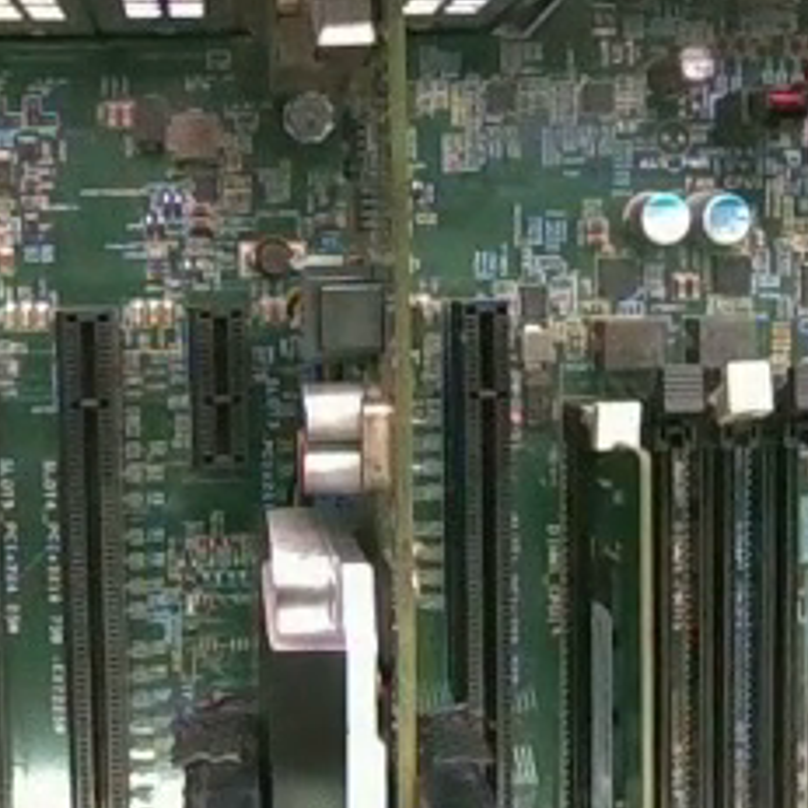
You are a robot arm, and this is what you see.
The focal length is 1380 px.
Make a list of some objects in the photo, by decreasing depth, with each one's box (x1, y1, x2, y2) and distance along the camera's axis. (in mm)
1. blue silver capacitor: [689, 192, 756, 248]; 219 mm
2. black expansion slot: [185, 308, 255, 472]; 217 mm

